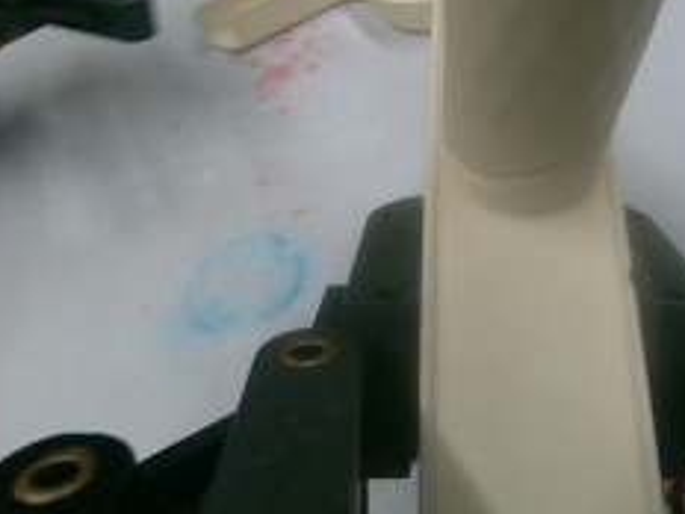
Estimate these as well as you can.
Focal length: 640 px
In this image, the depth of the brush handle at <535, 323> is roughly 3.1 inches.
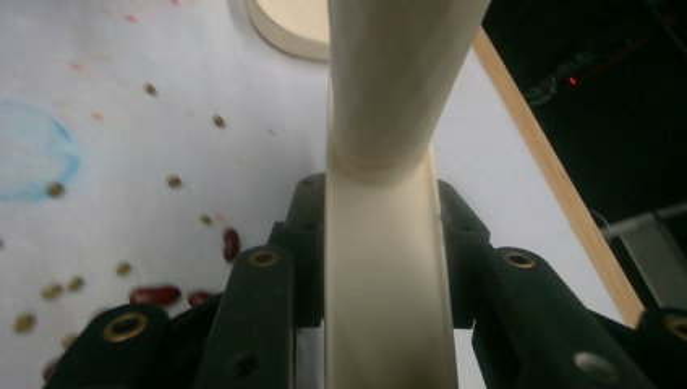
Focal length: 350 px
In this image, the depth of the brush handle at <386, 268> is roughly 3.1 inches.
